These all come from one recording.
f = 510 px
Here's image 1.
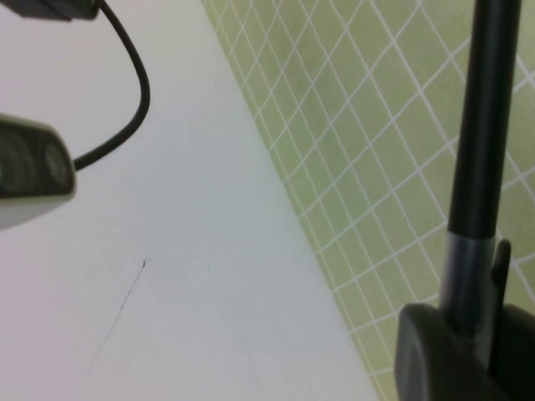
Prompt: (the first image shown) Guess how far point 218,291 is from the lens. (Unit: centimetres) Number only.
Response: 57.0

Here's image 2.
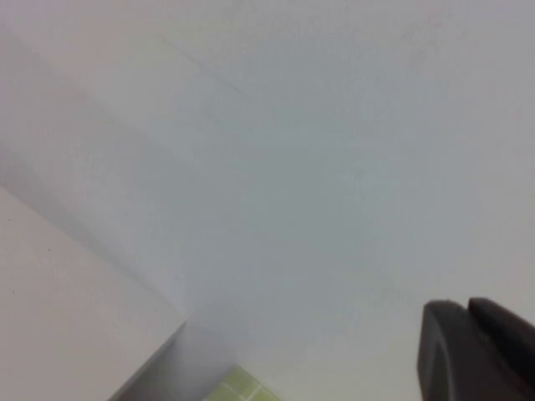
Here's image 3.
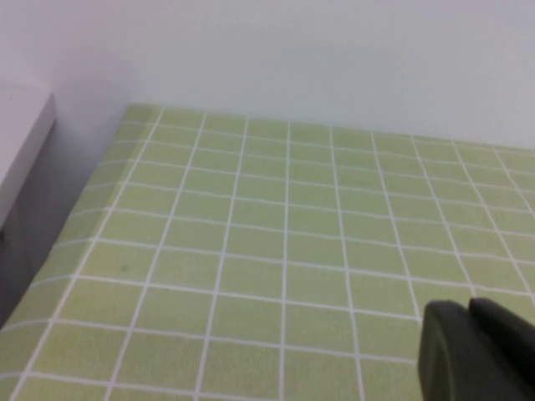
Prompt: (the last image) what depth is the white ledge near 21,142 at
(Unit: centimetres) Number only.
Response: 44.3

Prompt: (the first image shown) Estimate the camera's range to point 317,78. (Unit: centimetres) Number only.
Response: 45.7

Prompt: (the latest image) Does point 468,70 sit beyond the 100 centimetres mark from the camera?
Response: No

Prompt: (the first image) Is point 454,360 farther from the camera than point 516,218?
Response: No

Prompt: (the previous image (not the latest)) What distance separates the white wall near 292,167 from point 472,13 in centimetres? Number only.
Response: 18.5

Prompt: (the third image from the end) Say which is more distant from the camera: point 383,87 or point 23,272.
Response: point 23,272

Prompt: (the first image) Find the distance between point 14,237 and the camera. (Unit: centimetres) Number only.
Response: 48.8

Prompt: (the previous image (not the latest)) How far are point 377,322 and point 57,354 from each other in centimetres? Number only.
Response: 29.1

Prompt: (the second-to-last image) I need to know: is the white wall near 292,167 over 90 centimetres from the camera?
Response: No

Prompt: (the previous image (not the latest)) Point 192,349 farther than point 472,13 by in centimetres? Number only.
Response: 20.3

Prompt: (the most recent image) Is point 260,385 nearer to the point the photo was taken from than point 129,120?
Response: Yes

